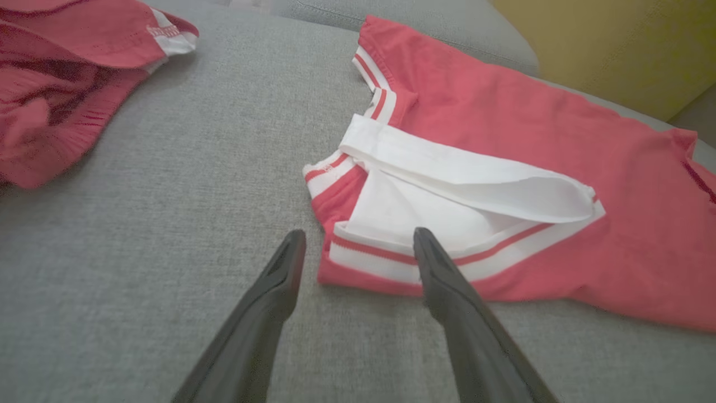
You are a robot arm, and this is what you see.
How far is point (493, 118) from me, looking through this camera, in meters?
roughly 0.201 m
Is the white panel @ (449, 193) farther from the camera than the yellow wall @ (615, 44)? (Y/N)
N
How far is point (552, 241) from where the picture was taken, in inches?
roughly 5.6 in
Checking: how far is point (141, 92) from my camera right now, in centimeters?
roughly 16.1 cm
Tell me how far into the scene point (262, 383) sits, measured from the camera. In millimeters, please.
roughly 65 mm
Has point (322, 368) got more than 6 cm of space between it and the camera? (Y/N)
Y
